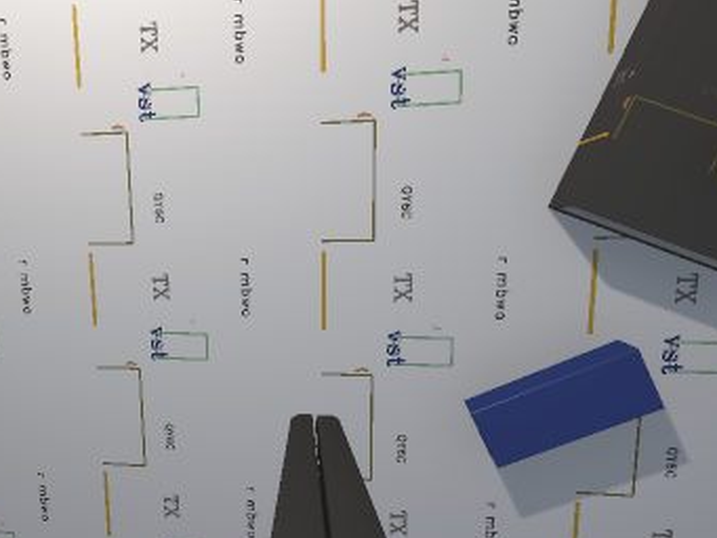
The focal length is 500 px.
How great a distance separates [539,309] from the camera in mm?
361

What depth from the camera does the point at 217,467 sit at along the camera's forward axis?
14.36 inches

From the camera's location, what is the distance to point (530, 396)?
13.39 inches

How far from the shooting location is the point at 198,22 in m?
0.339

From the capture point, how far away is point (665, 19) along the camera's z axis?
1.030 ft
